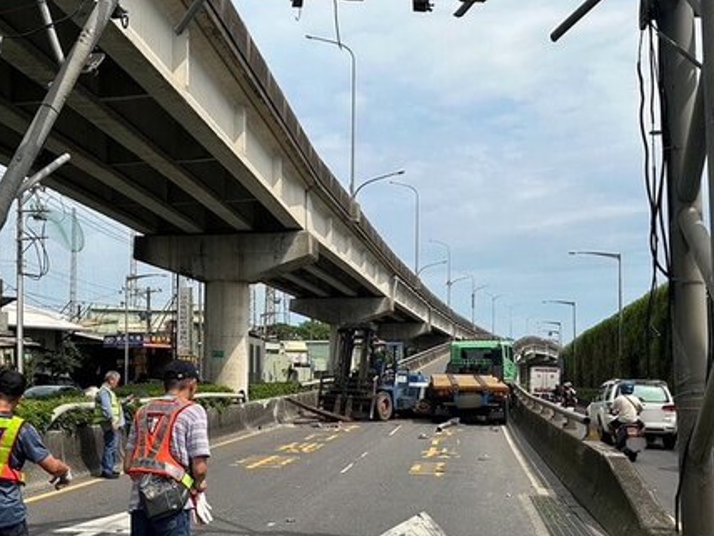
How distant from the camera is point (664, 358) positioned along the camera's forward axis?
36624mm

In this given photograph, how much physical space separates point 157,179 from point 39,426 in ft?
35.7

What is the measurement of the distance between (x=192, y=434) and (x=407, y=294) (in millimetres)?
49272

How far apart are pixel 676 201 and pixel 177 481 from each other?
4.89 meters

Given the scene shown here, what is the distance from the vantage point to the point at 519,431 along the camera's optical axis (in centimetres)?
2959

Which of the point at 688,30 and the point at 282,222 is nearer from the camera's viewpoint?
the point at 688,30

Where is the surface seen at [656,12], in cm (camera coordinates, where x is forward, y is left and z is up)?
(815, -246, 209)

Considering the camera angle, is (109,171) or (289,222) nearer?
(109,171)

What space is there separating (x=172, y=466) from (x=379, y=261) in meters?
38.8

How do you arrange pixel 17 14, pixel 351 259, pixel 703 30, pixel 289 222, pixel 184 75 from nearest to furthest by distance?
pixel 703 30
pixel 17 14
pixel 184 75
pixel 289 222
pixel 351 259

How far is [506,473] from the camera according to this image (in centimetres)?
1748

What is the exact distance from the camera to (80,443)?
16215 millimetres

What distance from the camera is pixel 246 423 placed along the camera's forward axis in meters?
28.2

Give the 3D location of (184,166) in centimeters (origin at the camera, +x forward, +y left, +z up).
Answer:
(2207, 396, 232)

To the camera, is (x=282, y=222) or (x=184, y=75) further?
(x=282, y=222)

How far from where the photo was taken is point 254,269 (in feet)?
98.9

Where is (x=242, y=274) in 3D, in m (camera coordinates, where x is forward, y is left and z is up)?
(30.63, 3.65, -0.22)

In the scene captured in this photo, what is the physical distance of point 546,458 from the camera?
20207mm

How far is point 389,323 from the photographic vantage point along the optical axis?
68.7m

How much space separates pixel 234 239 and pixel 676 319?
936 inches

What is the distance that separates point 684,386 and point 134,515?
4825mm

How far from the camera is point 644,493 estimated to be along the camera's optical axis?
10.5 m

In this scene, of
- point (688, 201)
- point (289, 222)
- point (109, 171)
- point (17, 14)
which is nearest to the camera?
point (688, 201)
